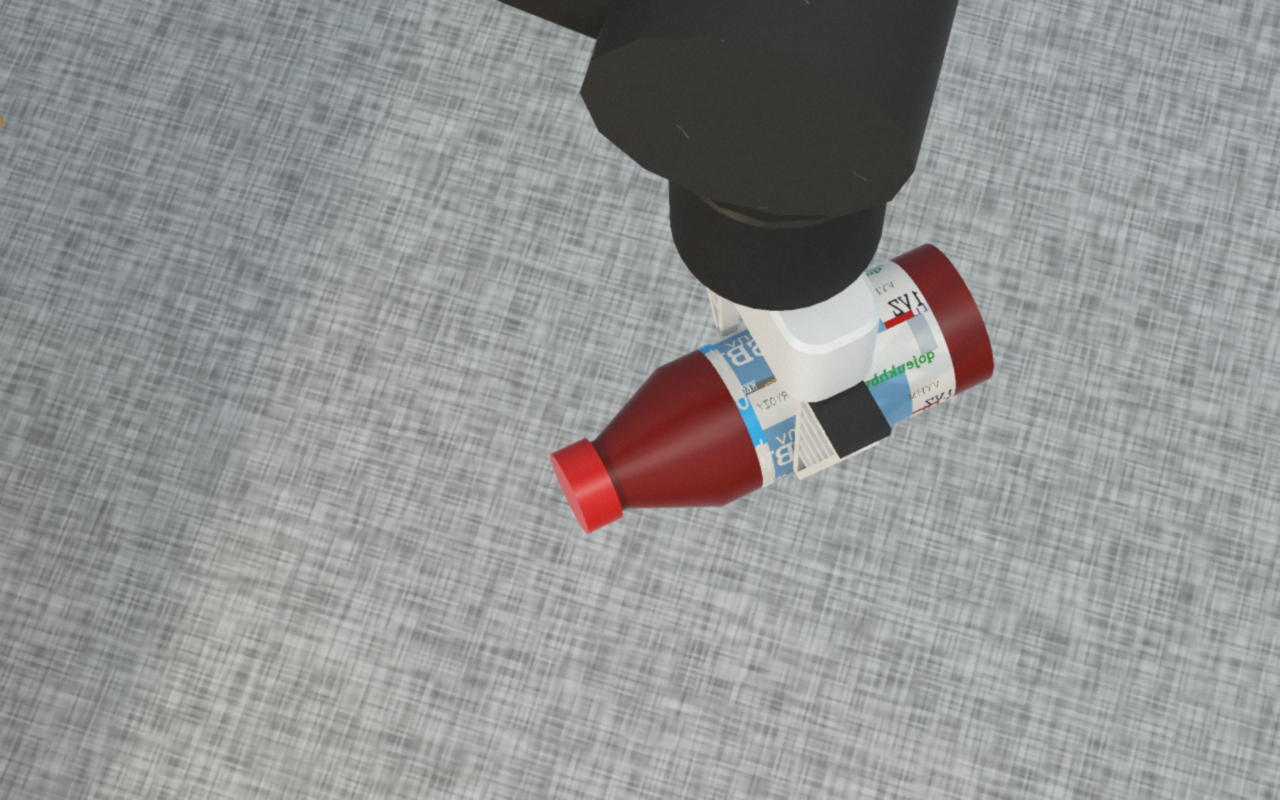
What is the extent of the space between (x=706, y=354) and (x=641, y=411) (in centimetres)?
3.0

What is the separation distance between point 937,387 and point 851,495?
86.2 centimetres

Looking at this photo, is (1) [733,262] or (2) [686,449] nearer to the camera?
(1) [733,262]

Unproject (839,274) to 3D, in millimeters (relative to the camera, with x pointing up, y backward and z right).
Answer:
(35, -659, 55)

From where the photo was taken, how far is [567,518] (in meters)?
1.657

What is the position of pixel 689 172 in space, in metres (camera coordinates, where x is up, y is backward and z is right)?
(0.056, -0.578, 0.012)

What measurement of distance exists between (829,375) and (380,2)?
3.902ft

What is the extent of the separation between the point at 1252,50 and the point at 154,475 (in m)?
0.873

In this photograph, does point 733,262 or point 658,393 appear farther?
point 658,393

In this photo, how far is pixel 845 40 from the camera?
1.708 feet

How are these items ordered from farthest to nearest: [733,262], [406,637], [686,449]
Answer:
[406,637]
[686,449]
[733,262]

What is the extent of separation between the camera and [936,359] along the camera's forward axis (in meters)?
0.797

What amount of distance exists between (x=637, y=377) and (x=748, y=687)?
0.240 meters

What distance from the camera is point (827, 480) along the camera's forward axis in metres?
1.666

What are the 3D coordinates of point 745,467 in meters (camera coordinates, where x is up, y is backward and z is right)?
(-0.022, -0.790, 0.035)

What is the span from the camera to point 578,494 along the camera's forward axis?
78.7 centimetres

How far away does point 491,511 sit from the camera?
166.0 centimetres

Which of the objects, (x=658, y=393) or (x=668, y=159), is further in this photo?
(x=658, y=393)

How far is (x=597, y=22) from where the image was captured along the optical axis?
0.548 metres

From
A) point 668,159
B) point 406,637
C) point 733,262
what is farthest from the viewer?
point 406,637

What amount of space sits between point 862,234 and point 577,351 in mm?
1063

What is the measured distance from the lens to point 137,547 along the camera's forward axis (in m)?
1.652

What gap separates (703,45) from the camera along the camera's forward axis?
52.0cm
